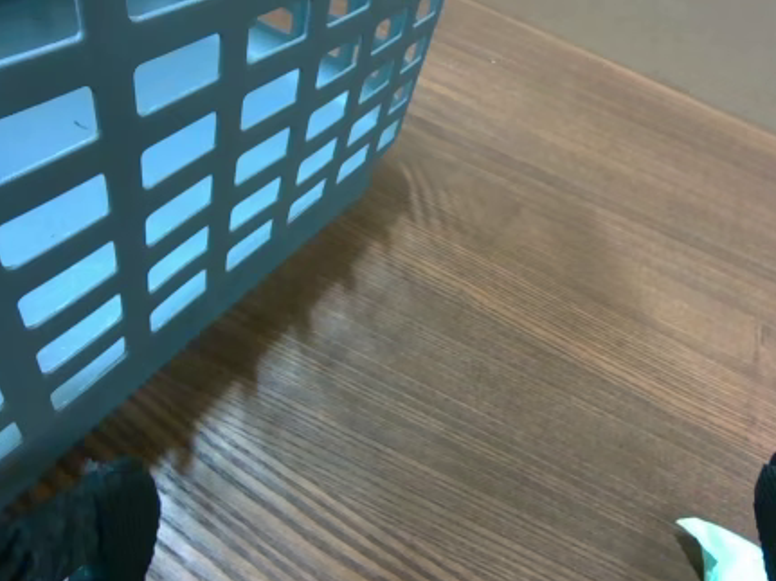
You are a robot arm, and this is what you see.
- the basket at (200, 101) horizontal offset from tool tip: 6.5 centimetres left
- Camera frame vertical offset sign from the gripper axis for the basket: up
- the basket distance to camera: 14.8 centimetres
